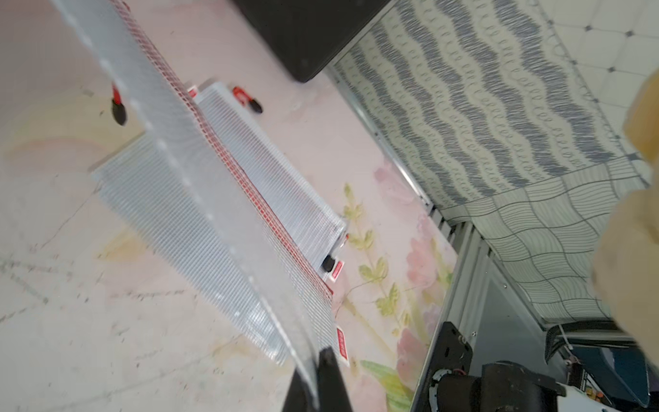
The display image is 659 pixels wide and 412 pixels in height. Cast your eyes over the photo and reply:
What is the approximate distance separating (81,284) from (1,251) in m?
0.058

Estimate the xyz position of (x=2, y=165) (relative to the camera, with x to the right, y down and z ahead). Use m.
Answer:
(-0.261, -0.031, 0.247)

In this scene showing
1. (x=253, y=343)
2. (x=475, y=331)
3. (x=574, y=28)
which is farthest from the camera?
(x=475, y=331)

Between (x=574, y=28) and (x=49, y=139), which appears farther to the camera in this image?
(x=574, y=28)

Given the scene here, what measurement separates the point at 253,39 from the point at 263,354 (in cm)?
37.2

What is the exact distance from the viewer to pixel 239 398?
32.0cm

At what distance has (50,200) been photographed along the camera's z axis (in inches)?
10.28

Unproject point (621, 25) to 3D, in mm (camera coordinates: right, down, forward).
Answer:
(343, -199, 383)

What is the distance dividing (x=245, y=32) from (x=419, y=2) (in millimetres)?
253

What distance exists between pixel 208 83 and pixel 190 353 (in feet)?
0.895

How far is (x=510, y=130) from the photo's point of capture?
50.5cm

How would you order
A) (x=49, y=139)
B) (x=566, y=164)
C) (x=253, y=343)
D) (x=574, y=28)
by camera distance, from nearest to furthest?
1. (x=49, y=139)
2. (x=253, y=343)
3. (x=574, y=28)
4. (x=566, y=164)

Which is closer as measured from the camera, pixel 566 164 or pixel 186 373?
pixel 186 373

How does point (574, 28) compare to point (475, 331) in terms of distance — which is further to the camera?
point (475, 331)

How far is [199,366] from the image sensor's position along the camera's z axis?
304 mm

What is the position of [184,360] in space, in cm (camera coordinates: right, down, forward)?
(-13.2, 13.0, 29.8)

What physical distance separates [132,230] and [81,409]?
0.132 m

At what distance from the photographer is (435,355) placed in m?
0.494

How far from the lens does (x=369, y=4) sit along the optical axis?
36.0cm

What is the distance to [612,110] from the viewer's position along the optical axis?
17.01 inches

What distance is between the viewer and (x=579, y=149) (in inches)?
18.71

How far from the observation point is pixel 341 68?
1.882 feet

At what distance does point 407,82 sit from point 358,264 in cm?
29.4
